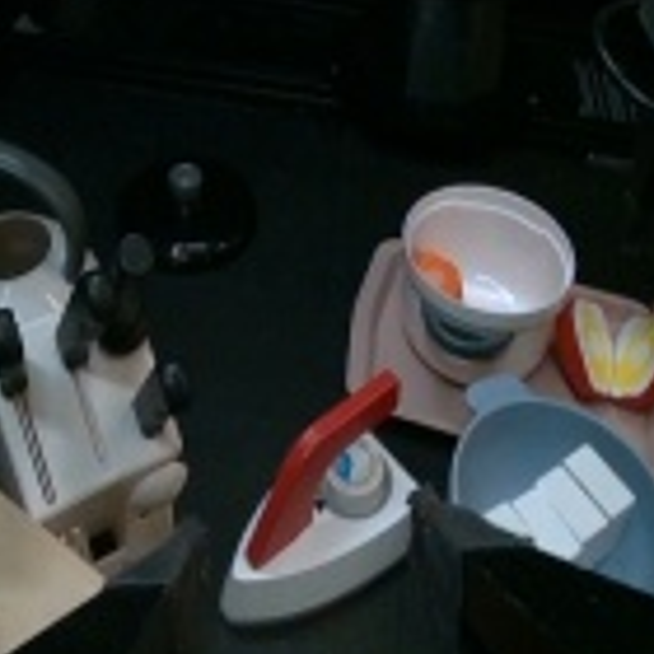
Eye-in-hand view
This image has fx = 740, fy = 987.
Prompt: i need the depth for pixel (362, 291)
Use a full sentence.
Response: The estimated depth of pixel (362, 291) from the camera is 0.504m.

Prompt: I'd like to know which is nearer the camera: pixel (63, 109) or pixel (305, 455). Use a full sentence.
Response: Looking at pixel (63, 109) and pixel (305, 455), the camera sits closer to pixel (305, 455).

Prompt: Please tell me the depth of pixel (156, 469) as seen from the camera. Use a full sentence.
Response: Pixel (156, 469) lies at roughly 0.303m from the camera.

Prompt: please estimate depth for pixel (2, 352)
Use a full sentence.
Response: The distance from the camera to pixel (2, 352) comes out to 0.249m.

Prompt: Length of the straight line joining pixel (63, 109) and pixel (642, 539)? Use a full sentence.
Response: Taking depth into account, pixel (63, 109) and pixel (642, 539) are 0.504m apart.

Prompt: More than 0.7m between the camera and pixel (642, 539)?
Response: No

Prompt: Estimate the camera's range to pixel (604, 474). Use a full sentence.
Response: The picture puts pixel (604, 474) at a depth of 0.376m.

